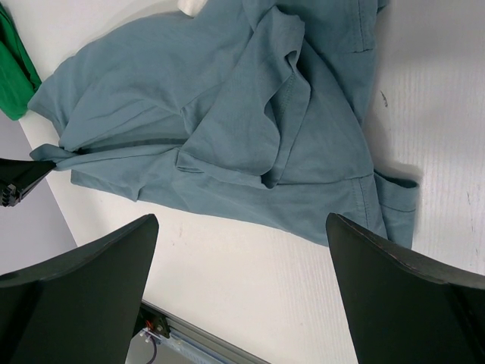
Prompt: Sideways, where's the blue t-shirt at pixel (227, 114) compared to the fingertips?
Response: left: 0.014 metres

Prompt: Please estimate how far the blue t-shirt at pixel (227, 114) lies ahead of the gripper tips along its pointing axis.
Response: about 0.157 metres

